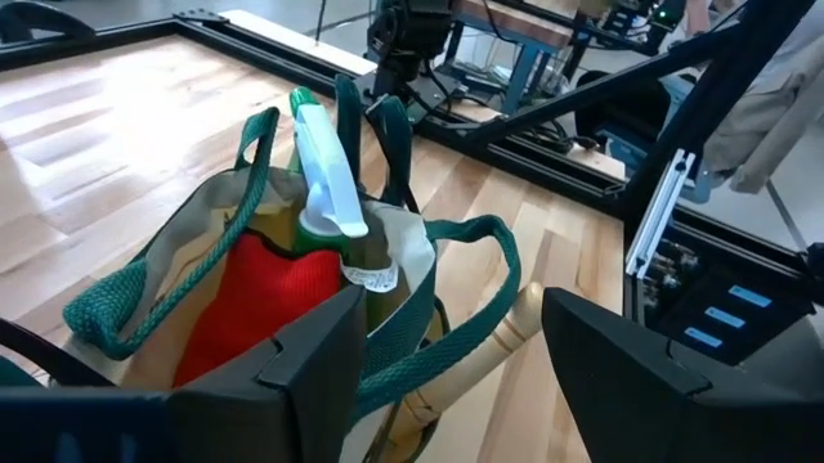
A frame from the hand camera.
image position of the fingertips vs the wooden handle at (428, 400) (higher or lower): Higher
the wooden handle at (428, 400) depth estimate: 179 millimeters
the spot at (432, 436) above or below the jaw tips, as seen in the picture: Below
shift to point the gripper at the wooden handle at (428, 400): Left by 5 millimeters, then down by 72 millimeters
